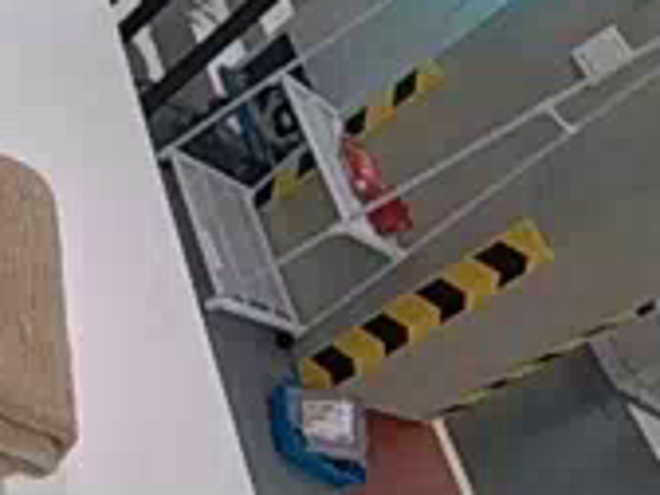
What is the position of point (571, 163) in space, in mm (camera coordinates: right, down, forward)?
(607, -215, 2256)

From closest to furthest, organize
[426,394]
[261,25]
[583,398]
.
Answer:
[426,394], [261,25], [583,398]

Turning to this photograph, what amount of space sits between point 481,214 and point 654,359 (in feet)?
16.192

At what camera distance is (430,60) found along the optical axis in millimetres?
2599

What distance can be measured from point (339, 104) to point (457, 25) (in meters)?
0.434

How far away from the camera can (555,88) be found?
2332mm

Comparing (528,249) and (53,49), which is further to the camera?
(528,249)

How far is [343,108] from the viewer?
2.720 m

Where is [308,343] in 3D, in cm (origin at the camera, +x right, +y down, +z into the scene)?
(-7.0, 28.3, 251.5)

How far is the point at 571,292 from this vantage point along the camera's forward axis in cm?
254.8

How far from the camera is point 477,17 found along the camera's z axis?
8.330 feet

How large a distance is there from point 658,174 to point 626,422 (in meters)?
4.516

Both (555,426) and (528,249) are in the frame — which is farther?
(555,426)

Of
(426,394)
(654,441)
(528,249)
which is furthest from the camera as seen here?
(654,441)

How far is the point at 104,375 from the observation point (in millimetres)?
532

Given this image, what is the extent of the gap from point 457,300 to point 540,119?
1.717 feet

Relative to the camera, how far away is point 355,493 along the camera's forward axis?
7.981 feet

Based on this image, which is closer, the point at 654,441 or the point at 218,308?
the point at 218,308

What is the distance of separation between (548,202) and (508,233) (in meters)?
0.126

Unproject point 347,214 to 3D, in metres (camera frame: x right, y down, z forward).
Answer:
(0.038, -0.083, 2.165)

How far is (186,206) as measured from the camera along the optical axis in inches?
99.07

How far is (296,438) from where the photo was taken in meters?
2.204

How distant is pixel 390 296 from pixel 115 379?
1.897 metres
